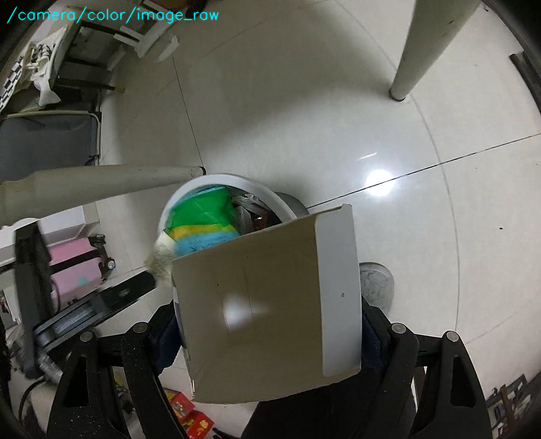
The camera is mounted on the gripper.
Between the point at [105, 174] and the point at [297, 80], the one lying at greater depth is the point at [297, 80].
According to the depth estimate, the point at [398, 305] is 15.0 inches from the camera.
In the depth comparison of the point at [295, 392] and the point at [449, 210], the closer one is the point at [295, 392].
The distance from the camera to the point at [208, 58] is 15.3 inches.
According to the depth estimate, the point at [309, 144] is 14.8 inches from the camera.
